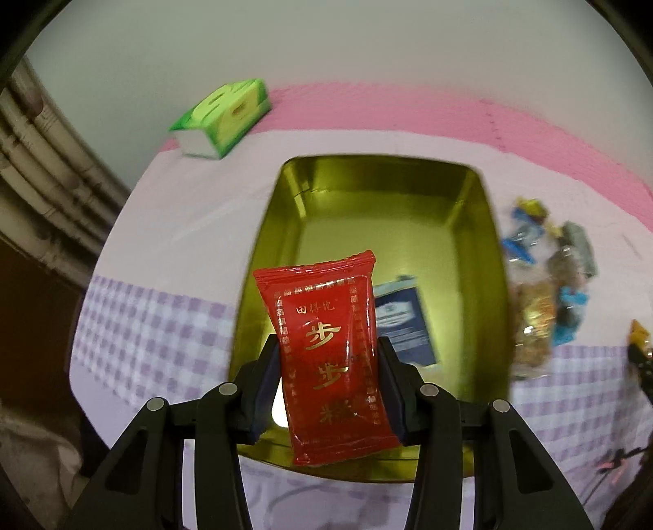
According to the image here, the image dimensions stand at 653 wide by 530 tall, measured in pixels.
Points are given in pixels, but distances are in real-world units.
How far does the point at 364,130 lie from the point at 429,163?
0.138 metres

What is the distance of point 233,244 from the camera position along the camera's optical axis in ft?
0.768

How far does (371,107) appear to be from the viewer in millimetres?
303

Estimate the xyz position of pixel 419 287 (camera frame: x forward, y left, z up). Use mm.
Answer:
(193, -74, -9)

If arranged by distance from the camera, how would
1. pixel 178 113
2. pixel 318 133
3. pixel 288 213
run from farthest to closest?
pixel 178 113 > pixel 318 133 > pixel 288 213

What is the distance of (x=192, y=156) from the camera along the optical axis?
31.8 centimetres

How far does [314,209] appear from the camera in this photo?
0.774ft

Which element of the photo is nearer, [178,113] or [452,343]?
[452,343]

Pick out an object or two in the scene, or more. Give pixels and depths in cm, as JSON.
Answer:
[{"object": "blue packet", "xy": [402, 322], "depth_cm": 16.8}, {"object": "gold tin", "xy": [486, 228], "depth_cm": 16.9}, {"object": "red packet", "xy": [327, 359], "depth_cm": 10.6}]

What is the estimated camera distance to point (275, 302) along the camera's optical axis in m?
0.114

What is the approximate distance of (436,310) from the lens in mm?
183

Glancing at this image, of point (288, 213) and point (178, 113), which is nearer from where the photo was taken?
point (288, 213)

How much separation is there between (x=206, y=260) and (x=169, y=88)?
18.22 inches

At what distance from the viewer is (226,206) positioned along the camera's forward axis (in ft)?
0.845

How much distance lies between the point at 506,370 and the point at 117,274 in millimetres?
419

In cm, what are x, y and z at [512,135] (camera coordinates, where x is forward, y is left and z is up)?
(25.4, -27.6, 21.0)

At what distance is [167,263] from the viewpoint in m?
0.239

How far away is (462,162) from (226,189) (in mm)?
280
